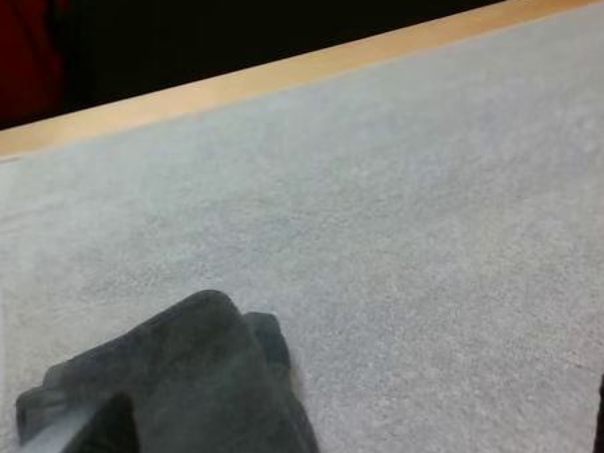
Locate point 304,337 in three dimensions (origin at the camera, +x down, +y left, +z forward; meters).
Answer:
(0.072, -0.001, 0.529)

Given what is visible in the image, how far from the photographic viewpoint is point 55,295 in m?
0.601

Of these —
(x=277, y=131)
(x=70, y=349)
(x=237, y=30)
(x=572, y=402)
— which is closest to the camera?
(x=572, y=402)

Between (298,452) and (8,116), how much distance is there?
3.204 feet

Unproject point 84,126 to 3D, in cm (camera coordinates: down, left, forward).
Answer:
(-9.4, 20.2, 77.0)

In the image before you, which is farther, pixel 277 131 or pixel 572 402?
pixel 277 131

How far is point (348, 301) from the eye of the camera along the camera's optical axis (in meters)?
0.545

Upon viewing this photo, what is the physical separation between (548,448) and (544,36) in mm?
438

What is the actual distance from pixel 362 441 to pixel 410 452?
0.093 feet

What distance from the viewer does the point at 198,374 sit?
48.1cm

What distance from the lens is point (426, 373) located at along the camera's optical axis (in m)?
0.489

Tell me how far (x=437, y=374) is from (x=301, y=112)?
315mm

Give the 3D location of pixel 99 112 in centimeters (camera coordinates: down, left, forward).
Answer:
(-10.8, 19.2, 78.5)

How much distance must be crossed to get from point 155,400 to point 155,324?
5.0 centimetres

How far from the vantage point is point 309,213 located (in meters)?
0.621

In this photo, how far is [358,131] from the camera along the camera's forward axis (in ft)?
2.259

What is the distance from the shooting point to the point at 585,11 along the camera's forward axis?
77.0 cm

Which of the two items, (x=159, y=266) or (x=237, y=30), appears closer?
(x=159, y=266)

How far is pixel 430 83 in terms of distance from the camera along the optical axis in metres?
0.723

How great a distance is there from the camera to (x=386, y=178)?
0.635 m

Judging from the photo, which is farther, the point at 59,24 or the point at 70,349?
the point at 59,24

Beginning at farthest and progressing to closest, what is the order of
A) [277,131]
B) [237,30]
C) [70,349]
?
1. [237,30]
2. [277,131]
3. [70,349]

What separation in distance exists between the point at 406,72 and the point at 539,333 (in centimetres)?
32.5
